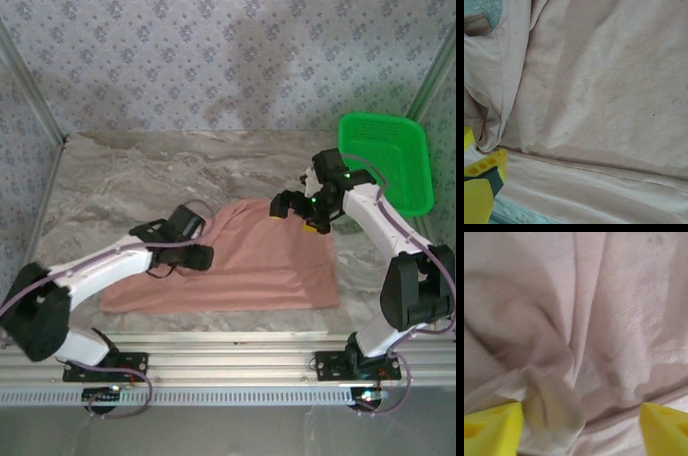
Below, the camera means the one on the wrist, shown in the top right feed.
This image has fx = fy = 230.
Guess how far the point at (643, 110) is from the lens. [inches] 8 inches
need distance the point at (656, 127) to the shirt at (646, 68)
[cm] 6 centimeters
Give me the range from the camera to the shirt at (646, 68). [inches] 8 inches
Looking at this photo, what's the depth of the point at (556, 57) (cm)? 26 centimeters
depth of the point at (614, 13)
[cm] 20 centimeters
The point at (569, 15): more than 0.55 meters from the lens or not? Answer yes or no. No
